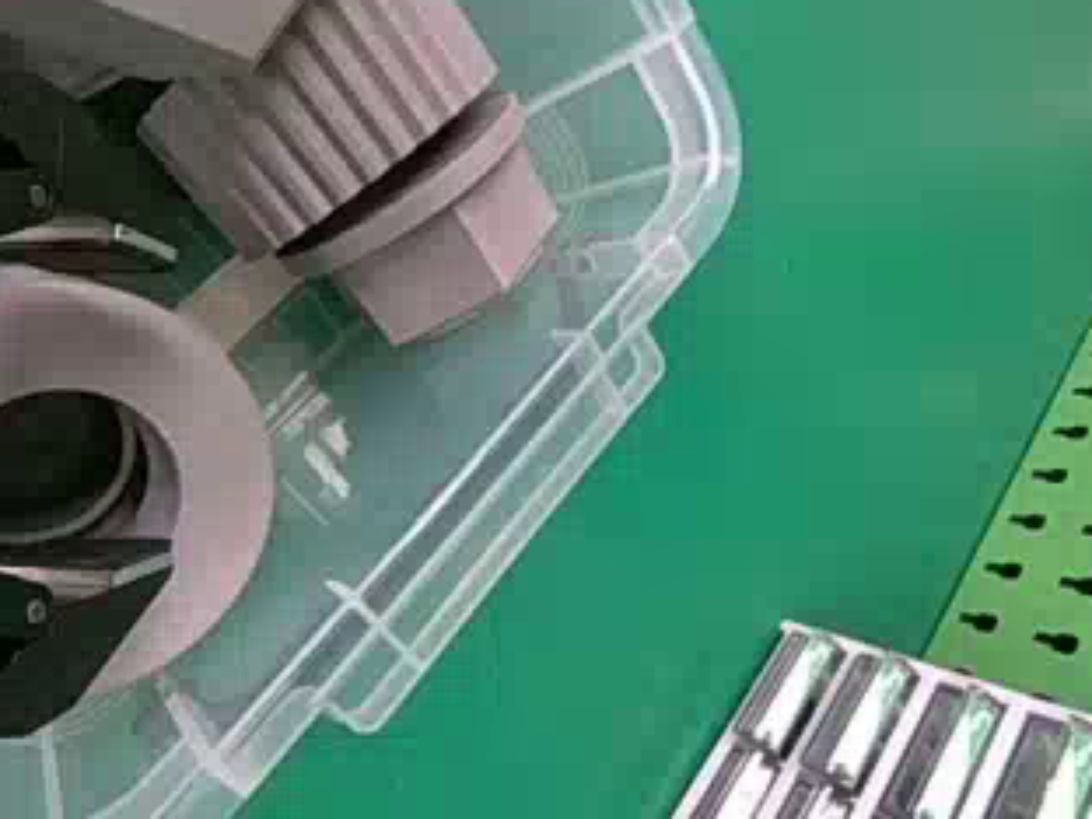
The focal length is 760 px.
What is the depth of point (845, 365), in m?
0.502
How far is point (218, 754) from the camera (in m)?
0.157
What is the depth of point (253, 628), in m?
0.182
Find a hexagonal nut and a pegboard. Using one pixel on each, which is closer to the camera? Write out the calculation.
Hexagonal nut: at (463, 260), depth ≈ 24.2 cm
Pegboard: at (1086, 617), depth ≈ 51.5 cm
Comparison: 24.2 < 51.5
Answer: hexagonal nut
